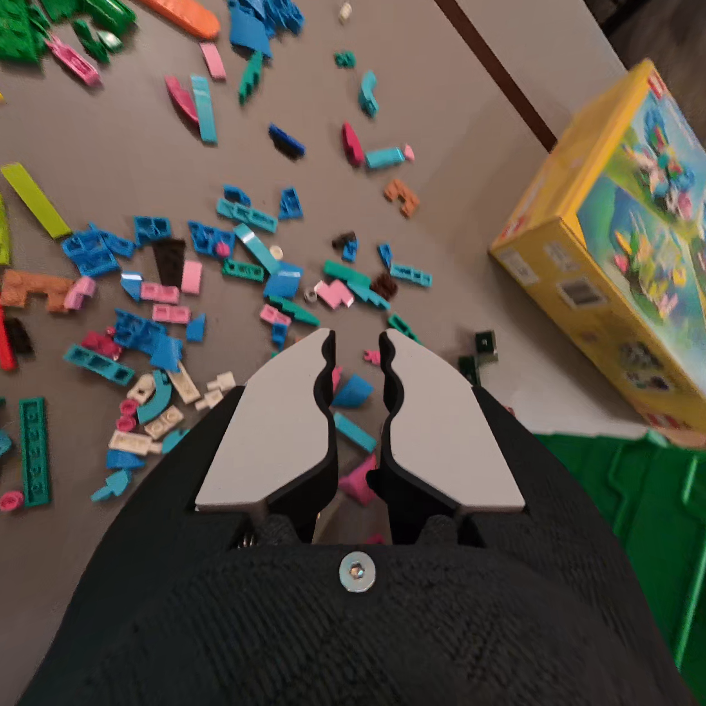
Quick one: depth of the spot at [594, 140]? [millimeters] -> The depth is 226 millimeters.
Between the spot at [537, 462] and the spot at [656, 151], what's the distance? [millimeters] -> Approximately 311 millimeters.
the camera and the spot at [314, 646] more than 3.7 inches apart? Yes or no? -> No
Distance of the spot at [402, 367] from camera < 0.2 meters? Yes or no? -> Yes
